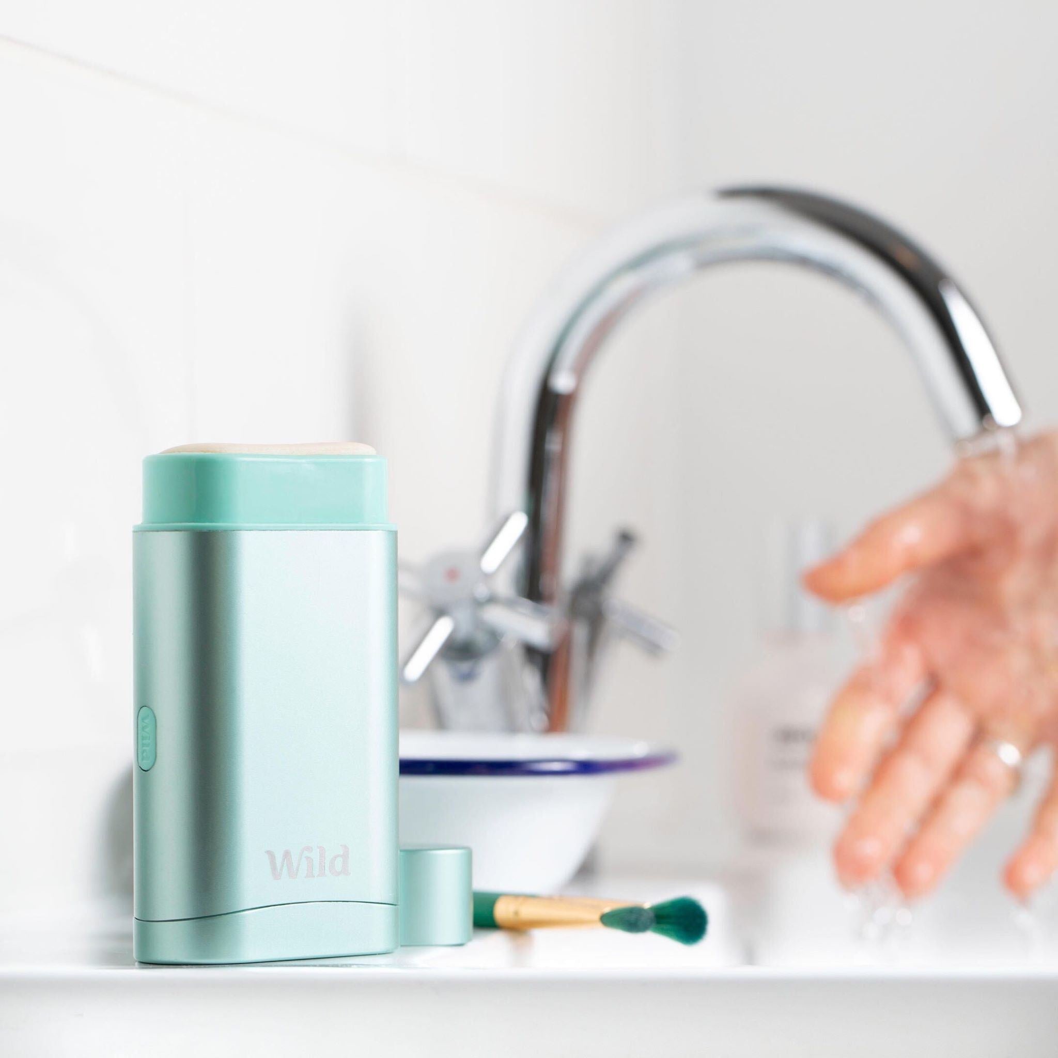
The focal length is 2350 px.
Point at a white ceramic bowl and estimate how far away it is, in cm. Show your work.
Position in the image: (514, 799)
Edge pixels: (400, 803), (673, 759)
Apparent span = √((673 - 400)² + (803 - 759)²) = 277 px
True span ≈ 7.9 cm
Depth = focal length · true span / apparent span = 2350 · 7.9 / 277 = 67.0 cm
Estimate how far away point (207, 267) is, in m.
0.716
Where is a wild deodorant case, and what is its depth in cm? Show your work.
Position in the image: (265, 707)
Edge pixels: (265, 449), (265, 957)
Apparent span = 957 - 449 = 508 px
True span ≈ 11.8 cm
Depth = focal length · true span / apparent span = 2350 · 11.8 / 508 = 54.6 cm
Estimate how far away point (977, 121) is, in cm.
106.0
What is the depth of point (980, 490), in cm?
77.6
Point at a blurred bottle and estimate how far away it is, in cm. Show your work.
Position in the image: (782, 762)
Edge pixels: (788, 962), (791, 524)
Apparent span = √((791 - 788)² + (962 - 524)²) = 438 px
True span ≈ 16.6 cm
Depth = focal length · true span / apparent span = 2350 · 16.6 / 438 = 89.1 cm
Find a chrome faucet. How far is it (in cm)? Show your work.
Position in the image: (561, 382)
Edge pixels: (404, 670), (883, 221)
Apparent span = √((883 - 404)² + (670 - 221)²) = 657 px
True span ≈ 22.4 cm
Depth = focal length · true span / apparent span = 2350 · 22.4 / 657 = 80.1 cm
